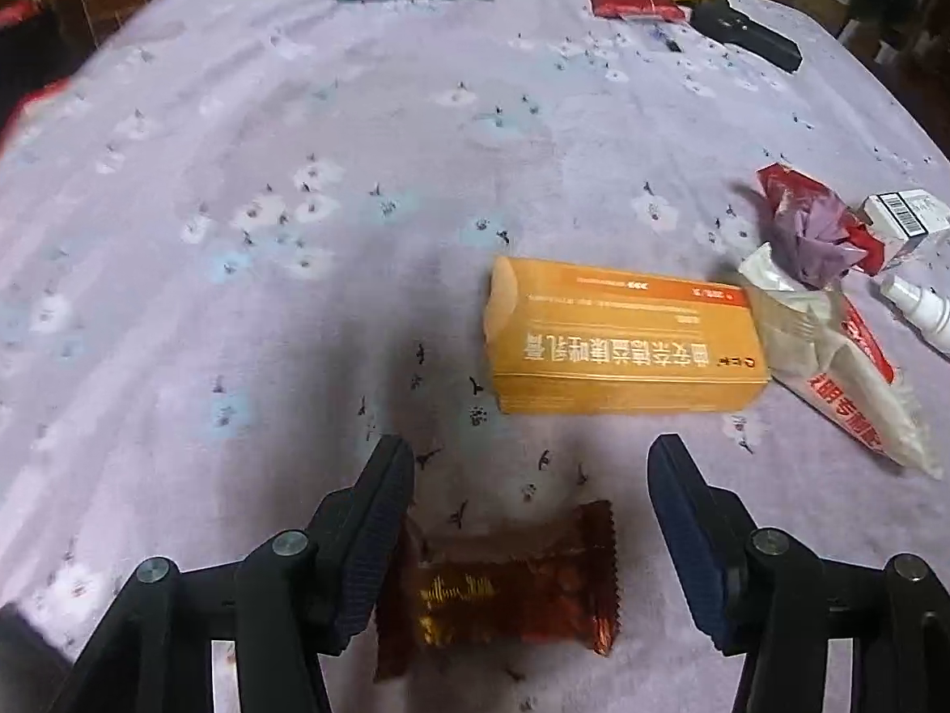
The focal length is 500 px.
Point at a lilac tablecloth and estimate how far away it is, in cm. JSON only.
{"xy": [212, 183], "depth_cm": 21.9}
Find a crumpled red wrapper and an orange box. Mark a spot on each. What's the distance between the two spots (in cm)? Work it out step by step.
Crumpled red wrapper: at (811, 219), depth ≈ 20.9 cm
Orange box: at (621, 341), depth ≈ 17.0 cm
Gap in the image plane ≈ 11.7 cm
Depth gap = 20.9 − 17.0 = 3.9 cm
Total distance = √(gap in the image plane² + depth gap²) = √(11.7² + 3.9²) = 12.3 cm
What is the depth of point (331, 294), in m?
0.192
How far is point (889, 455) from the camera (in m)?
0.164
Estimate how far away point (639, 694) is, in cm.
12.3
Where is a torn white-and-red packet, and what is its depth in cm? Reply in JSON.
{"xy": [843, 377], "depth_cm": 16.8}
